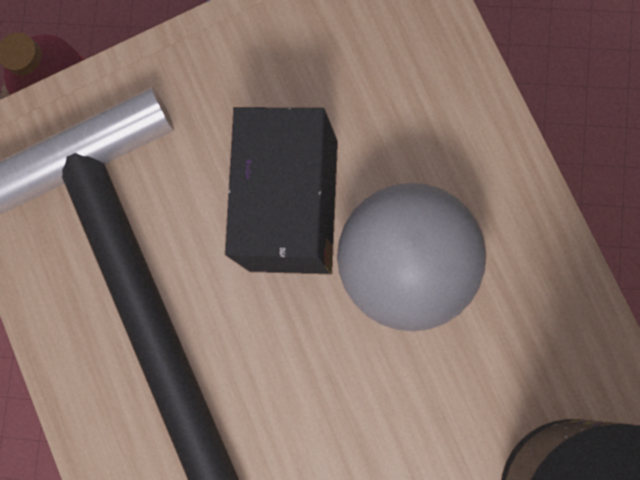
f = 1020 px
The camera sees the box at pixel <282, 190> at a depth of 0.498m.
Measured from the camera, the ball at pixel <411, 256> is 0.477m away.
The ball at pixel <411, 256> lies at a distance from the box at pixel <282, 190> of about 0.072m.
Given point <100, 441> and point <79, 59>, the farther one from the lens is point <79, 59>.
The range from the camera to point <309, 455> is 0.542m.
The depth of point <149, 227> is 0.572m.
